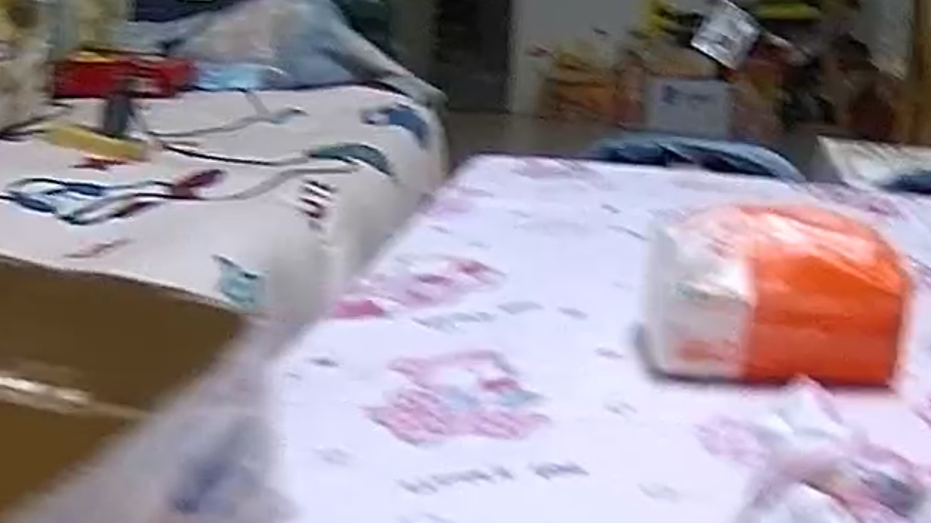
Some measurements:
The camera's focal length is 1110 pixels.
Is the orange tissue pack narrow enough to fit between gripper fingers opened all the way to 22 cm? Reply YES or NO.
YES
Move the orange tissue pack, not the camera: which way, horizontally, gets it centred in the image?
left
